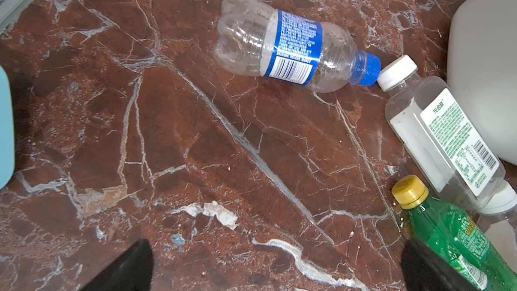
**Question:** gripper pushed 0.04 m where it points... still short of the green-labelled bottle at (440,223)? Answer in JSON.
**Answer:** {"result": true}

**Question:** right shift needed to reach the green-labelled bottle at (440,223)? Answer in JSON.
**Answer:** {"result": true}

